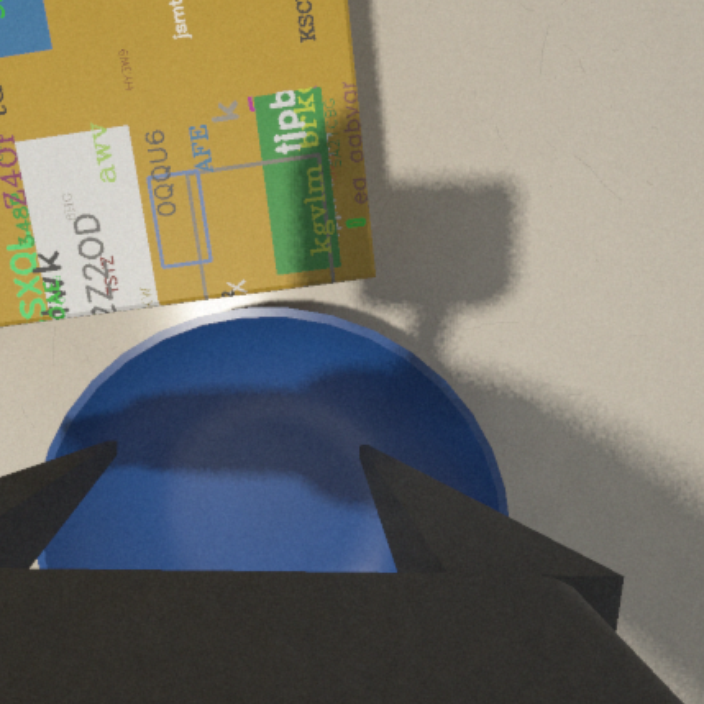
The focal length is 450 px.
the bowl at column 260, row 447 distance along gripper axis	0.8 inches
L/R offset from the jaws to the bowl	right: 0.3 inches
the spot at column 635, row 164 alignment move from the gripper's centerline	right: 6.0 inches, then up: 4.2 inches
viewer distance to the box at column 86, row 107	3.3 inches
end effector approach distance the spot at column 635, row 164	0.7 inches
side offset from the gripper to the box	left: 0.8 inches
